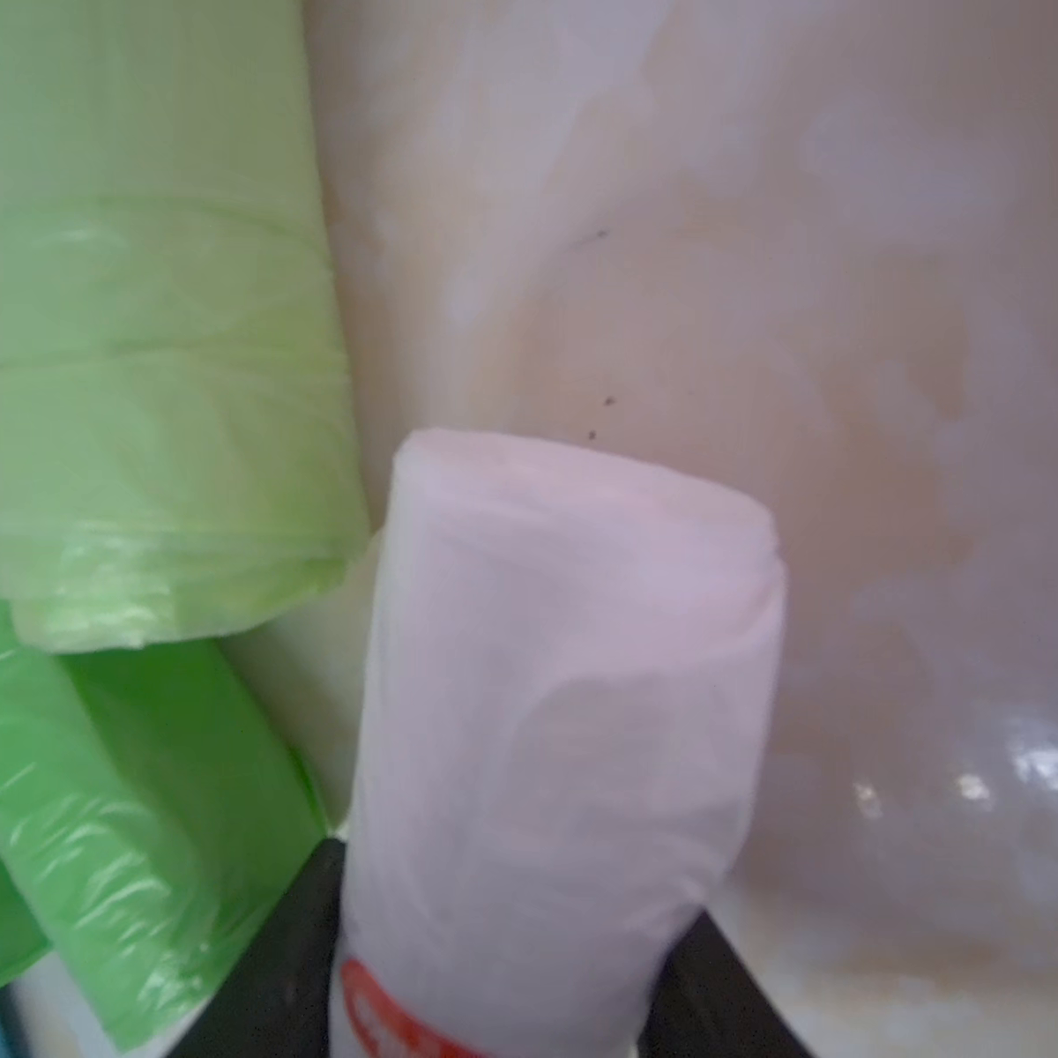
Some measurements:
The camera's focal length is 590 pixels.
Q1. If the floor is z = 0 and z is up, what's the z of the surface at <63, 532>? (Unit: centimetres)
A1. About 4.8 cm.

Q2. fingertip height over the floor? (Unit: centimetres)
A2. About 1.6 cm.

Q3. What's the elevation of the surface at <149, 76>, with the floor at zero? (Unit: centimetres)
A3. About 3.7 cm.

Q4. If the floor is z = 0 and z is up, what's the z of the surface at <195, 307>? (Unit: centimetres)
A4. About 3.6 cm.

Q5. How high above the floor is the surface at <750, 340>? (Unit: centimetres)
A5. About 0.0 cm.

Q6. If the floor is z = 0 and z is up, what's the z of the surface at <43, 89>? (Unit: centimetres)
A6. About 4.4 cm.

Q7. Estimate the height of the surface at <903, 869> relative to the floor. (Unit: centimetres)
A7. About 0.0 cm.

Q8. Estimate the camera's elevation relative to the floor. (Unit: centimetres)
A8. About 9.8 cm.

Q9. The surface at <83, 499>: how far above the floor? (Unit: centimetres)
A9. About 4.7 cm.

